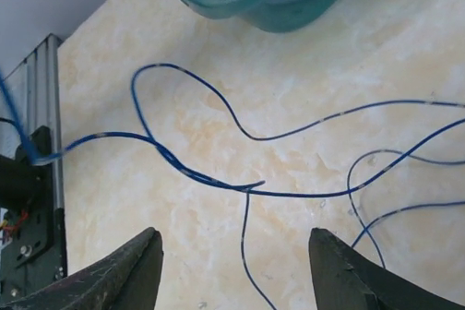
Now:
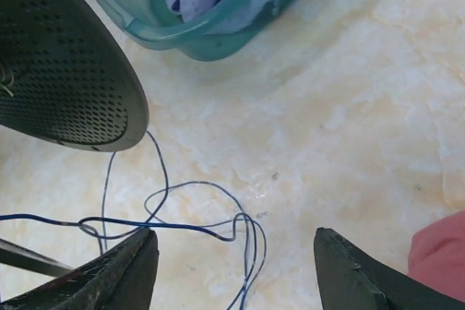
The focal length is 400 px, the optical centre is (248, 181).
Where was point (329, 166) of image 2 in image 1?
[447, 144]
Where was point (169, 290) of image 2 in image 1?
[241, 302]
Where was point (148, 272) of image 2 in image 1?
on the gripper
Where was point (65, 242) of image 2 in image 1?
hidden
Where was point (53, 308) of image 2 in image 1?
on the gripper
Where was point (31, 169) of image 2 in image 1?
[102, 167]
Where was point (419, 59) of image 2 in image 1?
out of view
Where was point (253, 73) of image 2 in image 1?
[339, 39]
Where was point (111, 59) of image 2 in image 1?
moved
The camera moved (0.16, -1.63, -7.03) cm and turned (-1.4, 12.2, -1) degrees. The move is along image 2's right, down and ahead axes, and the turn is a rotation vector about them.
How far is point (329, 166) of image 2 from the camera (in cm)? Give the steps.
Match in image 1: (447, 144)
Lens distortion: small
With the camera's turn undone = (447, 144) rotated by (1.4, -12.2, 1) degrees = (351, 140)
Shift in y = 140 - 166 = -26 px
Pixels from centre = 140 - 181 = -41 px
Depth = (focal length × move down - pixels from centre × move ahead) / shift = (400 × (-1.63) - (-41) × (-7.03)) / (-26) = (-652 - 288.23) / (-26) = -940.23 / (-26) = 36.2 cm
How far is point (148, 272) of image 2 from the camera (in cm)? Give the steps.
Match in image 1: it moves with the camera, so can't triangulate
Depth ≈ 13.3 cm
